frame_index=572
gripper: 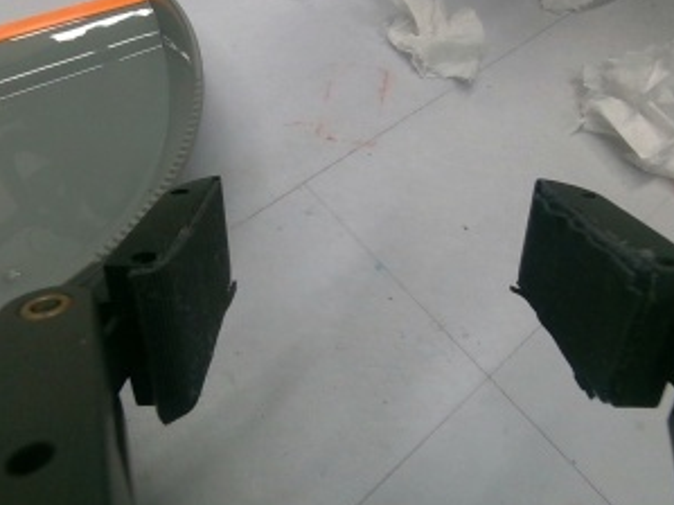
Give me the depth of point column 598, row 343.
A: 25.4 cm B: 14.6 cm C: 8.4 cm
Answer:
C
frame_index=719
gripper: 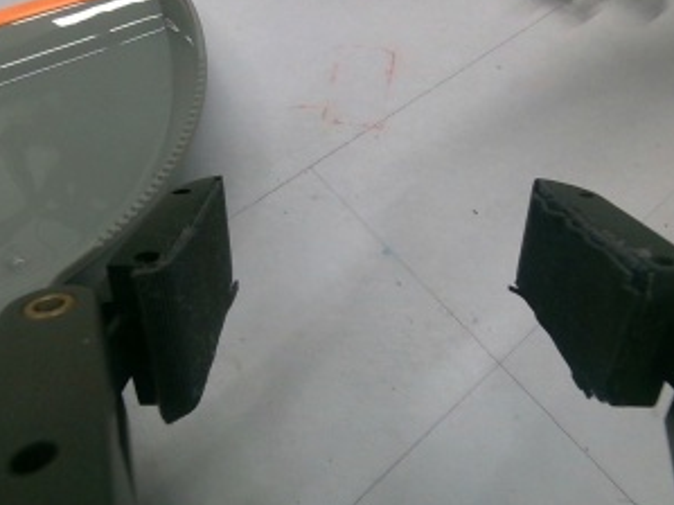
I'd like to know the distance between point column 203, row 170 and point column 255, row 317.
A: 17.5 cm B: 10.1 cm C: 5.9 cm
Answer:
C
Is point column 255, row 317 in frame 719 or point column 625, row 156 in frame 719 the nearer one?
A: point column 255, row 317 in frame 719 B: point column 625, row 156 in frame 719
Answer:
A
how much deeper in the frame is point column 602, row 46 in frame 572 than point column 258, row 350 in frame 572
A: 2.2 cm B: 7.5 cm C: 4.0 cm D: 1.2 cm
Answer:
B
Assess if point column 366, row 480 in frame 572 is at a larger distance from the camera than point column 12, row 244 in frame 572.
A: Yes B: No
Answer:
B
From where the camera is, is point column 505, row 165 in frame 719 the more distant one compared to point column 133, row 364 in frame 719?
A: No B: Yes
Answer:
B
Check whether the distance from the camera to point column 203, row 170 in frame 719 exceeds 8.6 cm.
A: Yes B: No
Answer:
A
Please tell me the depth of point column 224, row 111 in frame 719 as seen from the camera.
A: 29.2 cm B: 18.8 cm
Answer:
B
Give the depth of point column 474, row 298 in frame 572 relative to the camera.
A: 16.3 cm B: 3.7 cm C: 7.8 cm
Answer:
A
